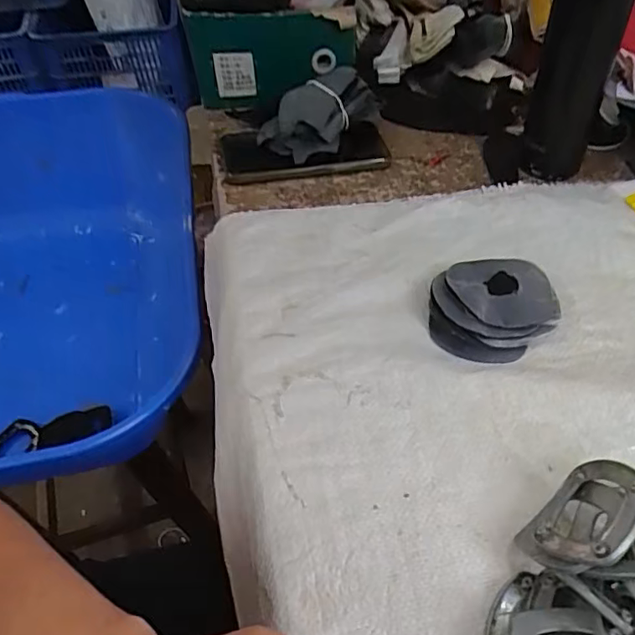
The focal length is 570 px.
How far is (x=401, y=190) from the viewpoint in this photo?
0.56 meters

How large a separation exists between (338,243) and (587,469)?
281 mm

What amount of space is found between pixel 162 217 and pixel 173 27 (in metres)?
1.00

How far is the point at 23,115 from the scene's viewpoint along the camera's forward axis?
87.0cm

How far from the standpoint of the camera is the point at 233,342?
0.44 m

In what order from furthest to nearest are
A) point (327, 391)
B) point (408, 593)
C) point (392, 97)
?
point (392, 97), point (327, 391), point (408, 593)

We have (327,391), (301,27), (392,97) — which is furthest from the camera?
(392,97)

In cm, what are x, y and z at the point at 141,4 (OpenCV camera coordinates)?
(-47.9, -86.5, 173.1)

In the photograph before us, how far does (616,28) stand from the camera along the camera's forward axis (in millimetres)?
498

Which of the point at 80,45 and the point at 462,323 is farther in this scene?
the point at 80,45

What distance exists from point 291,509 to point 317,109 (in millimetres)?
391

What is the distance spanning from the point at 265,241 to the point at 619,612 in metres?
0.38

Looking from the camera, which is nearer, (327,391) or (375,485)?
(375,485)

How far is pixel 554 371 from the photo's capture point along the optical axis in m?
0.40

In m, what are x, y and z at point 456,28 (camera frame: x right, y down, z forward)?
(0.159, -0.322, 0.659)

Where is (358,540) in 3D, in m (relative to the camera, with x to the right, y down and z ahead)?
(0.024, 0.130, 0.319)

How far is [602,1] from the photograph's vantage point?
0.49 m

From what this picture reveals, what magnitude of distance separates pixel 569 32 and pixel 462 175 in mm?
151

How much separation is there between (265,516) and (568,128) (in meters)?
0.47

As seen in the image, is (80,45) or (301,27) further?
(80,45)

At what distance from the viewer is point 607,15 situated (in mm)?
490

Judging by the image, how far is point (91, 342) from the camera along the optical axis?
0.82 metres

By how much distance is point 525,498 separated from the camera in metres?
0.33
